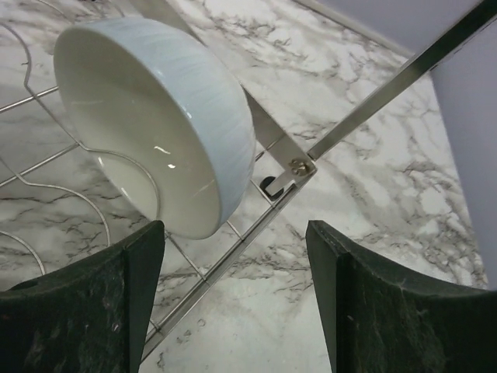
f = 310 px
[request] How should I move, left or right, to get my gripper in line with the white bowl near (189,105)?
[reply] Left, that's it.
[request] At what distance from the camera does the white bowl near (189,105) appear?
[reply] Approximately 11.3 cm.
